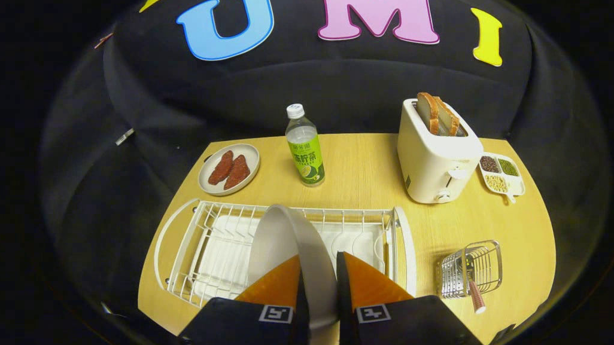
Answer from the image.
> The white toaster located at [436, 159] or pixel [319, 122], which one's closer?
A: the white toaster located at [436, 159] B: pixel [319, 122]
A
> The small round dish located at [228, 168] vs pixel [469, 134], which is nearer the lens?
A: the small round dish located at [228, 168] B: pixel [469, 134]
B
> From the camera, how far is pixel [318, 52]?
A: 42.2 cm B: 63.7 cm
A
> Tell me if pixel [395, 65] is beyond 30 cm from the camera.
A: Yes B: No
A
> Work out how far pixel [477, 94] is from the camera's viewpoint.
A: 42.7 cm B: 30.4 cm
A
